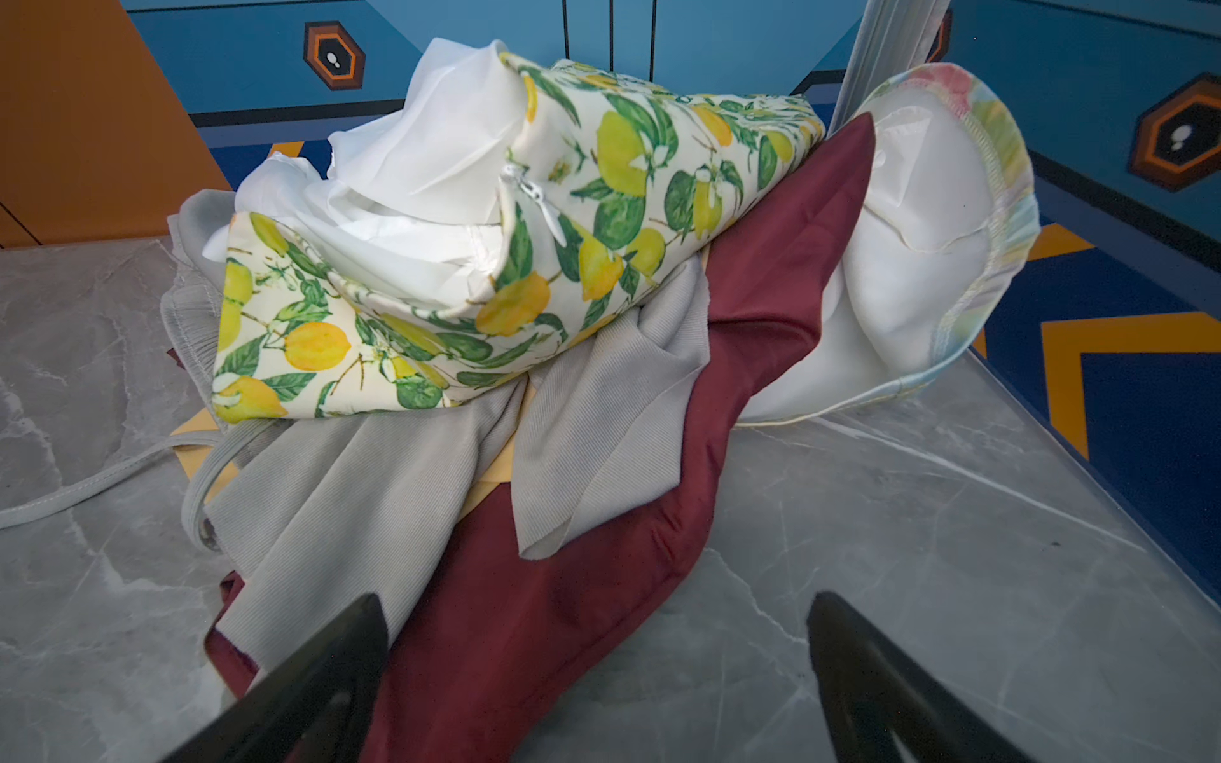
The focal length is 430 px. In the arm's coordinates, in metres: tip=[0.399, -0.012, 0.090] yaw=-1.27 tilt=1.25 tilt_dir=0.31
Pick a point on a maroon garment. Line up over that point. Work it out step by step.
Maroon garment: at (515, 624)
Spot straight below the gripper: (599, 692)
Error right in the picture ≈ -0.030 m
Error up in the picture ≈ 0.018 m
Picture right, in the arm's axes = (cos(yaw), sin(yaw)) = (cos(-1.27), sin(-1.27)) = (0.296, -0.955)
Picture up, in the arm's axes = (-sin(yaw), cos(yaw)) = (0.955, 0.296)
Move = error right * picture right + error up * picture up = -0.030 * (0.296, -0.955) + 0.018 * (0.955, 0.296) = (0.008, 0.034) m
Target = tip + move = (0.399, -0.012) + (0.008, 0.034) = (0.407, 0.022) m
Length of the move = sqrt(0.008^2 + 0.034^2) = 0.035 m
Lined up already (within 0.02 m)? 0.035 >= 0.02, so no
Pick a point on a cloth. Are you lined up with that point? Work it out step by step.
Cloth: at (947, 229)
Spot straight below the gripper: (599, 692)
Error right in the picture ≈ 0.203 m
Error up in the picture ≈ 0.191 m
Picture right, in the arm's axes = (cos(yaw), sin(yaw)) = (cos(-1.27), sin(-1.27)) = (0.296, -0.955)
Picture up, in the arm's axes = (-sin(yaw), cos(yaw)) = (0.955, 0.296)
Move = error right * picture right + error up * picture up = 0.203 * (0.296, -0.955) + 0.191 * (0.955, 0.296) = (0.242, -0.137) m
Target = tip + move = (0.399, -0.012) + (0.242, -0.137) = (0.641, -0.149) m
Length of the move = sqrt(0.242^2 + (-0.137)^2) = 0.278 m
Lined up (within 0.02 m)? 0.278 >= 0.02, so no
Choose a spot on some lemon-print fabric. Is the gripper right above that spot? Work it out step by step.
Lemon-print fabric: at (638, 168)
Spot straight below the gripper: (599, 692)
Error right in the picture ≈ 0.018 m
Error up in the picture ≈ 0.111 m
Picture right, in the arm's axes = (cos(yaw), sin(yaw)) = (cos(-1.27), sin(-1.27)) = (0.296, -0.955)
Picture up, in the arm's axes = (-sin(yaw), cos(yaw)) = (0.955, 0.296)
Move = error right * picture right + error up * picture up = 0.018 * (0.296, -0.955) + 0.111 * (0.955, 0.296) = (0.111, 0.016) m
Target = tip + move = (0.399, -0.012) + (0.111, 0.016) = (0.510, 0.004) m
Length of the move = sqrt(0.111^2 + 0.016^2) = 0.112 m
Lined up (within 0.02 m)? 0.112 >= 0.02, so no
